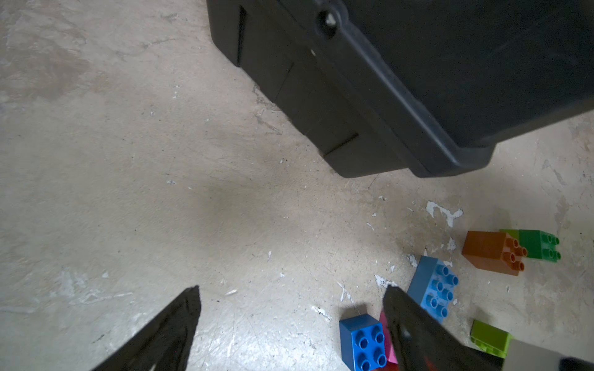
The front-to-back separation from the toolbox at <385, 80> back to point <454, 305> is 14.2 centimeters.
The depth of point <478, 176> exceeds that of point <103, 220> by 14.1 centimeters.
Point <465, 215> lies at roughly 26.4 centimeters from the camera.
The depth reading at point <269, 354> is 16.5 centimeters.
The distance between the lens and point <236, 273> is 16.6 centimeters.
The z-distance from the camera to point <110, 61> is 15.8 centimeters.
